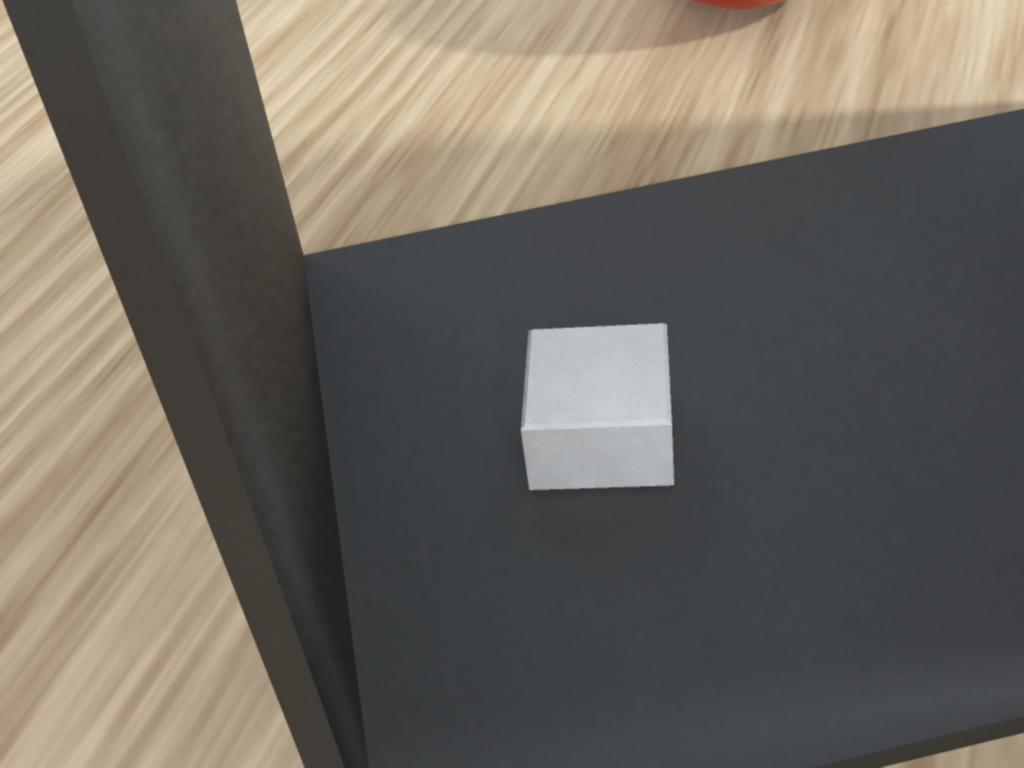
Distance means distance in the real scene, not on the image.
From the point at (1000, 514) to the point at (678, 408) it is 2.6 in.
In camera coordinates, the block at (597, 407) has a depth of 9.5 in.
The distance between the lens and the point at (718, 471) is 9.9 in.
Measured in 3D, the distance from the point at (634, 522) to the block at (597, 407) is 0.9 in.
